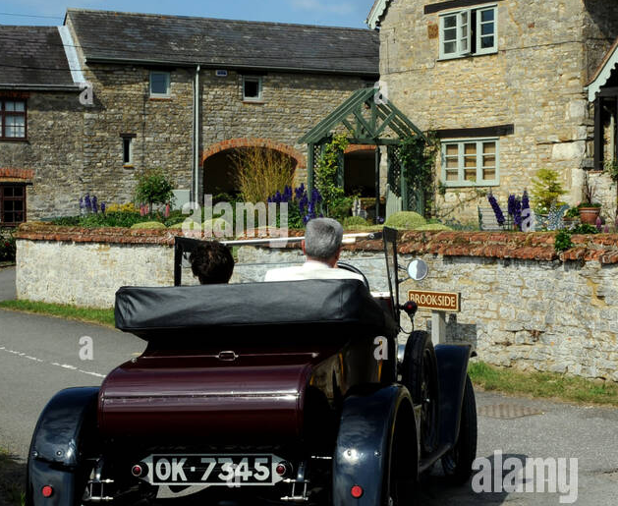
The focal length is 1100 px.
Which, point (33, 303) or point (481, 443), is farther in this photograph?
point (33, 303)

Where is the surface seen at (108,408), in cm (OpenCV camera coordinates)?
(-99, 76, 534)

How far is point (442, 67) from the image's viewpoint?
26793mm

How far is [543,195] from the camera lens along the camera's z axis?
2364 centimetres

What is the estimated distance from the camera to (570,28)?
23854 mm

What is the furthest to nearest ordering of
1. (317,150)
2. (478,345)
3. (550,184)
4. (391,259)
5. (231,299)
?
(317,150) > (550,184) > (478,345) > (391,259) > (231,299)

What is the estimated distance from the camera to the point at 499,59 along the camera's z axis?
25443 mm

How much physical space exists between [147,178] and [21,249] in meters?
12.5

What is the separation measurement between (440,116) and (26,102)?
14.6 metres

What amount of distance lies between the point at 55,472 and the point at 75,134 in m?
31.1

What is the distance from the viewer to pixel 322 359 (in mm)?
5562

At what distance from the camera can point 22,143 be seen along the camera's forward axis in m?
34.7

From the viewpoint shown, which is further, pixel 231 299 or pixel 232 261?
pixel 232 261

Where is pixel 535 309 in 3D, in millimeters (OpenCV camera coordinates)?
(2693, 680, 13268)

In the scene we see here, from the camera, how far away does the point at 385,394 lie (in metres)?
5.66

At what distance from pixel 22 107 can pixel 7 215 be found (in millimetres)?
3490

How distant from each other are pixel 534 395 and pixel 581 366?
886 mm

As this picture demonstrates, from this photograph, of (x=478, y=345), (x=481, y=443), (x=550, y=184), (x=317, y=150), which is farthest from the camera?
(x=317, y=150)

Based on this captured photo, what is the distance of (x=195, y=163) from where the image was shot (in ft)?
121

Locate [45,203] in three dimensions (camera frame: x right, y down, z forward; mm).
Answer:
(-8547, -1598, 35150)

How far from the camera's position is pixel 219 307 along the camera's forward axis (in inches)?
225

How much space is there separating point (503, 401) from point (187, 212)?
54.5ft

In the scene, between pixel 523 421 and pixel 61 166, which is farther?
pixel 61 166
